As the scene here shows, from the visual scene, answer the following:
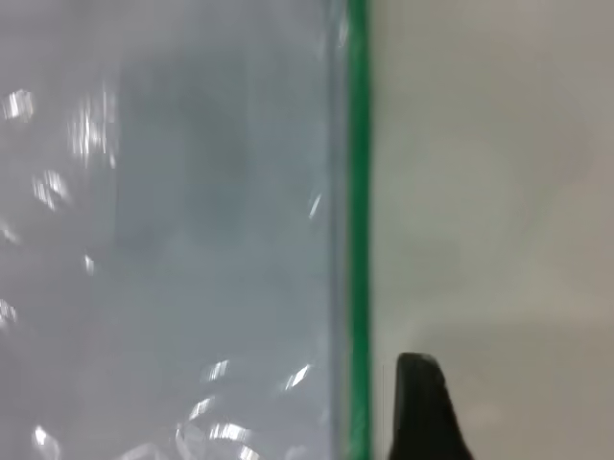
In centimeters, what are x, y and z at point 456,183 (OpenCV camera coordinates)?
(7.3, -2.4, 27.6)

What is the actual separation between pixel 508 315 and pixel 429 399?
179mm

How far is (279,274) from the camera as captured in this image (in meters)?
0.284

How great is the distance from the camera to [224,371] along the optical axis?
28.2 centimetres

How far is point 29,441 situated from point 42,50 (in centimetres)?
20.3

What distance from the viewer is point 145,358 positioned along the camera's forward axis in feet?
0.946

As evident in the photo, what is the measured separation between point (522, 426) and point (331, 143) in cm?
15.7

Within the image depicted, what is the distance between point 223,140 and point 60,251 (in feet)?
0.332

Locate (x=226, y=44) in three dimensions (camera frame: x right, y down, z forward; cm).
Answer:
(-3.8, -9.7, 29.9)

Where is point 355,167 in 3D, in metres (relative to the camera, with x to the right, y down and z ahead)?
(0.026, -0.033, 0.283)

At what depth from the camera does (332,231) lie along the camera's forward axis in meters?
0.282

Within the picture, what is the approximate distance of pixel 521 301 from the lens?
267 mm

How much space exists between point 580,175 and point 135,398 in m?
0.234

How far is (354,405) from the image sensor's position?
0.892ft

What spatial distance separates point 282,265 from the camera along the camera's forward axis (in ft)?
0.932

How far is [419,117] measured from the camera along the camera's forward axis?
0.281 metres

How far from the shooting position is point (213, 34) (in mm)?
300
